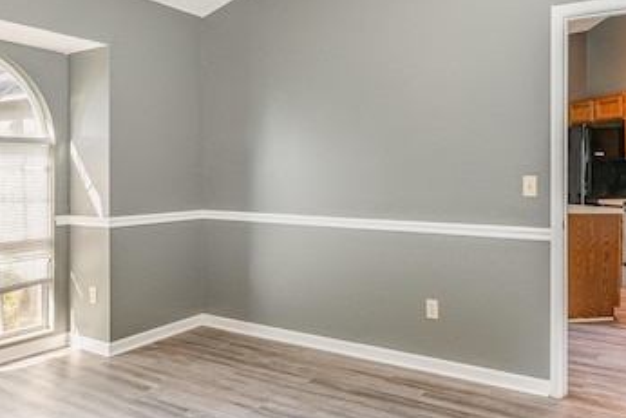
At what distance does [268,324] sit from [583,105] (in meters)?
4.68

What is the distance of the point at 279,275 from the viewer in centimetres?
429

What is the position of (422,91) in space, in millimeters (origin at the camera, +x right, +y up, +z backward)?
(683, 744, -3603)

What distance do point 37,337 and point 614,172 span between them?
19.0ft

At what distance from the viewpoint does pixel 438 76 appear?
11.6ft

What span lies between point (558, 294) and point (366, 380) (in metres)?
1.20

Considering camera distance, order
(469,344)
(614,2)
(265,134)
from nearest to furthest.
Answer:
1. (614,2)
2. (469,344)
3. (265,134)

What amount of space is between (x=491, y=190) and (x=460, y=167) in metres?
0.23

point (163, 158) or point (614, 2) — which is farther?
point (163, 158)

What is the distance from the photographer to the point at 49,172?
405 cm

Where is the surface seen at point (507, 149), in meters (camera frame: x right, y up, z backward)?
(1.12, 0.35, -3.36)

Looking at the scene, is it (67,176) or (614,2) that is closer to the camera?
(614,2)

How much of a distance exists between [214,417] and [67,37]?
2.50 m

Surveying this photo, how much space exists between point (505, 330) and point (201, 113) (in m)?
2.77

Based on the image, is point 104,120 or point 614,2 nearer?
point 614,2

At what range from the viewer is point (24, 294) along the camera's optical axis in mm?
4021

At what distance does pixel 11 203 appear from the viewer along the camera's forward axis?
384cm

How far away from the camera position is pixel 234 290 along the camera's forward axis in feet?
14.9

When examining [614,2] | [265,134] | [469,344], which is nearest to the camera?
[614,2]

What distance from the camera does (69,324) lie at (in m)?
4.21

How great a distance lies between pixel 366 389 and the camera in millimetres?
3399

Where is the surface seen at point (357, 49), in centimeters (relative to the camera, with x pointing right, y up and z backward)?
(29, 108, -382)

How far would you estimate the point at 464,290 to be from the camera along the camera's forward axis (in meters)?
3.56
